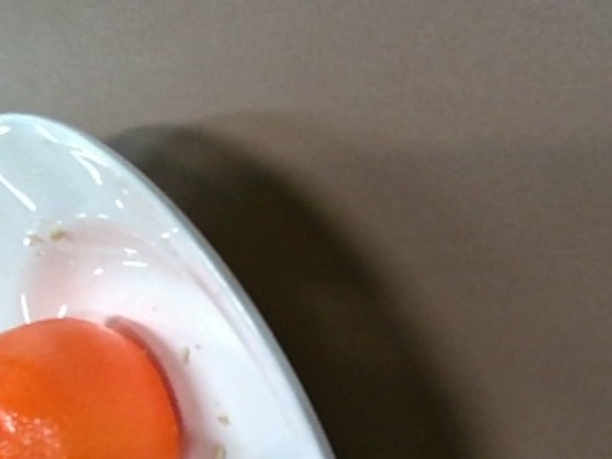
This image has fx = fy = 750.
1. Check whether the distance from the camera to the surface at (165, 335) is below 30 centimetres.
Yes.
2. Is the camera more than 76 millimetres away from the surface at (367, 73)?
Yes.
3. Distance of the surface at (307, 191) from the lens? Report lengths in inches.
~7.1 inches.
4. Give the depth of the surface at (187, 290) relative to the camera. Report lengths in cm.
~21.2 centimetres.
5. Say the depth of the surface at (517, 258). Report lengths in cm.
~14.1 centimetres.
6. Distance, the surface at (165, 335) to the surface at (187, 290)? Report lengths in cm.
~2.4 centimetres.
